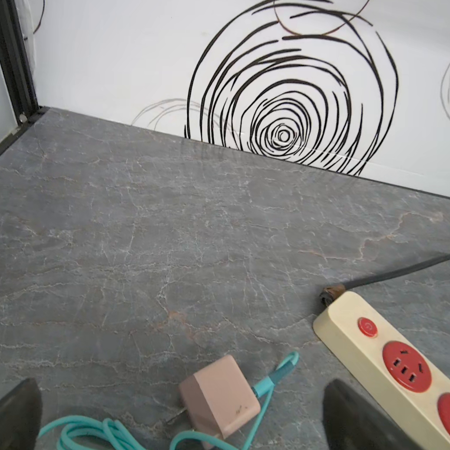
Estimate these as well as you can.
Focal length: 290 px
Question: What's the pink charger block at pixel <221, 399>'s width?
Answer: 4.6 centimeters

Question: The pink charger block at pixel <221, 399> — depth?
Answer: 20.0 centimeters

